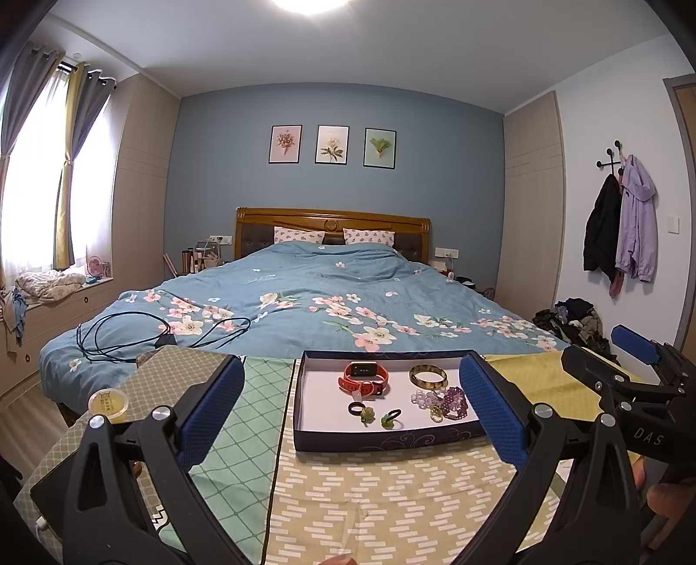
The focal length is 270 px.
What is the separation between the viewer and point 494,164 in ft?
7.81

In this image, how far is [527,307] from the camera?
2.04m

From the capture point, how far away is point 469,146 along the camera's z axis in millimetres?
2343

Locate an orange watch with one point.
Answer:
(363,377)

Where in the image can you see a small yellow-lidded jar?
(108, 402)

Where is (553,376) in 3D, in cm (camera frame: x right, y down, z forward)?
(38.4, 18.3, 37.7)

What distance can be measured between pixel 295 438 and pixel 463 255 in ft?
8.70

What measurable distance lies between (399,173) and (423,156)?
1.051 feet

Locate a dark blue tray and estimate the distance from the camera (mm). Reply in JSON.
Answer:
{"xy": [383, 440], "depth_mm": 241}

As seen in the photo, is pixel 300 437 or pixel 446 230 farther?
pixel 446 230

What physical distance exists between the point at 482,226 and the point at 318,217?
1.66m

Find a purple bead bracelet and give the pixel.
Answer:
(455, 402)

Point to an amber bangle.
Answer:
(427, 376)

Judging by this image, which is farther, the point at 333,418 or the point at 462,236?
the point at 462,236

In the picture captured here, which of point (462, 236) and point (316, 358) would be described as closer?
point (316, 358)

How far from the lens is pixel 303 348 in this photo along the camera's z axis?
23.68 inches

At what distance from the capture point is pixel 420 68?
1760mm

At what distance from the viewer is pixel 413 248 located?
2.39m

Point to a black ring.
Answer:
(356, 407)

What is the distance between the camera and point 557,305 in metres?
1.45

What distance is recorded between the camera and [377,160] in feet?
7.72

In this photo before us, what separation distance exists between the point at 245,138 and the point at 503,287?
303.4 cm

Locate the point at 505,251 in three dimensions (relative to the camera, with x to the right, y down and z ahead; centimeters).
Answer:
(161.4, -29.6, 246.9)
